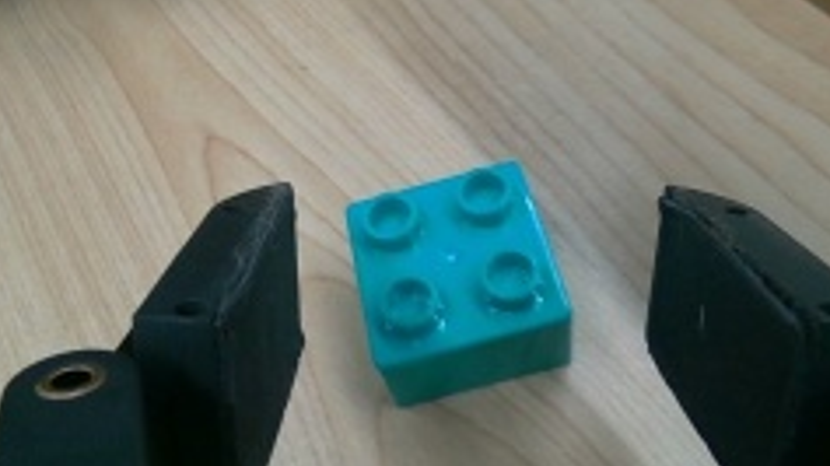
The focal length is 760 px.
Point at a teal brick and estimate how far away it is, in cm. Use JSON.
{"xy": [464, 278], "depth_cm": 12.2}
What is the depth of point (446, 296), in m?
0.121
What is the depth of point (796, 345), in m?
0.071
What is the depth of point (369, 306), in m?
0.122
